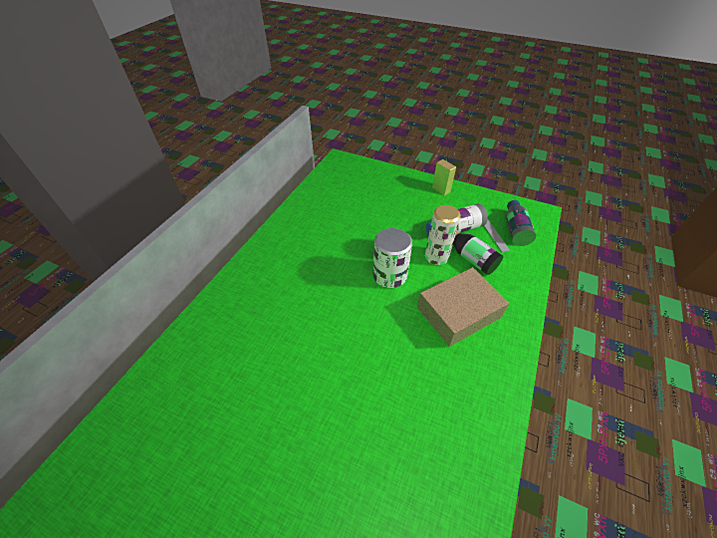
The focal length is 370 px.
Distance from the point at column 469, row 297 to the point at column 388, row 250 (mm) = 178
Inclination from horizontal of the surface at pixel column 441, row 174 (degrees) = 90
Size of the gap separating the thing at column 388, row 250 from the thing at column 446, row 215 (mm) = 57
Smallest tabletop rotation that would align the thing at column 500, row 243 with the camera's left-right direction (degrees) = 76
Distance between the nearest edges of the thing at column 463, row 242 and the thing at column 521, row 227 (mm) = 75
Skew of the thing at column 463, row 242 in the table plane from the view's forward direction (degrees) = 40
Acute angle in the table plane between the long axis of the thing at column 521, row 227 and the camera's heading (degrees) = 3
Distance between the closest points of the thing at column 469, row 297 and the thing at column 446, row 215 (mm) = 63
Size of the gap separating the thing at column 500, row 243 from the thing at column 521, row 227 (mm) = 15
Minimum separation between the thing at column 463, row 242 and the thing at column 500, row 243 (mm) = 46
